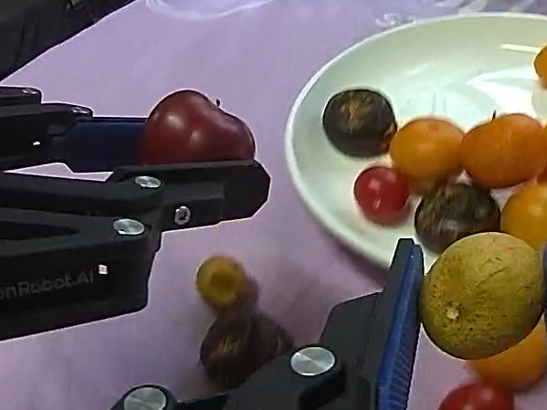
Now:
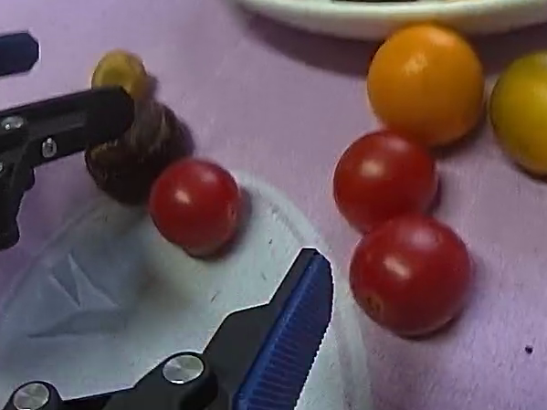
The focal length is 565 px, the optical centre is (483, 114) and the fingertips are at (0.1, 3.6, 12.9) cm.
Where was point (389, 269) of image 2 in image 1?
out of view
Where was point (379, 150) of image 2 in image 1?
[474, 398]
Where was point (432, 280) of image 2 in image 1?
out of view
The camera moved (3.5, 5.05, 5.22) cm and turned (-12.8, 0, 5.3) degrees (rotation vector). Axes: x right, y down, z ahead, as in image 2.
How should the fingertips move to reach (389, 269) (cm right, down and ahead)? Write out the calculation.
Match in image 1: out of view, so can't triangulate
Depth by eye ≈ 13.0 cm
Right of the camera = (x - centre x) · depth / focal length = (389 - 483) · 13.0 / 565 = -2.2 cm
Down from the camera = (y - centre y) · depth / focal length = (269 - 114) · 13.0 / 565 = 3.6 cm
From the fingertips = (right, down, depth) - fingertips = (-2.2, 3.6, 13.0) - (0.1, 3.6, 12.9) = (-2.3, 0.0, 0.1) cm
Would the fingertips close on that exact spot? maybe
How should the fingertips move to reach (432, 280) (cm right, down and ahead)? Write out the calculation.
Match in image 1: out of view, so can't triangulate
Depth by eye ≈ 12.9 cm
Right of the camera = (x - centre x) · depth / focal length = (432 - 483) · 12.9 / 565 = -1.2 cm
Down from the camera = (y - centre y) · depth / focal length = (280 - 114) · 12.9 / 565 = 3.8 cm
From the fingertips = (right, down, depth) - fingertips = (-1.2, 3.8, 12.9) - (0.1, 3.6, 12.9) = (-1.3, 0.2, 0.0) cm
Would the fingertips close on that exact spot? yes
